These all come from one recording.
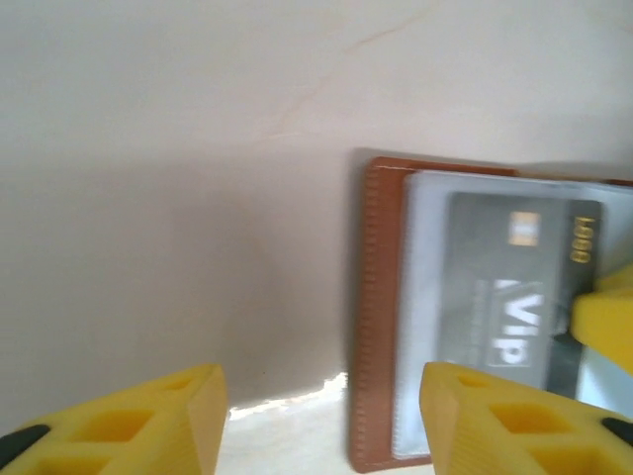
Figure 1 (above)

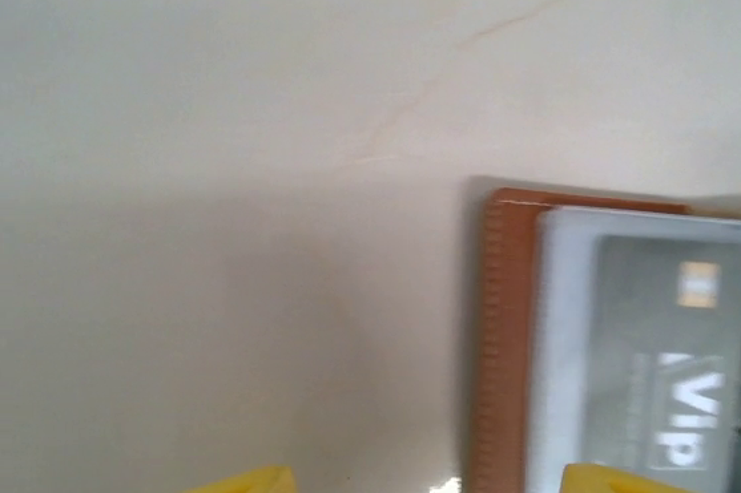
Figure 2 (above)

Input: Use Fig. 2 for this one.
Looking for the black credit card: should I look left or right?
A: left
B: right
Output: B
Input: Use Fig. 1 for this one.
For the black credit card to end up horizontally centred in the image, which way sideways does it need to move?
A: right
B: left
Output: B
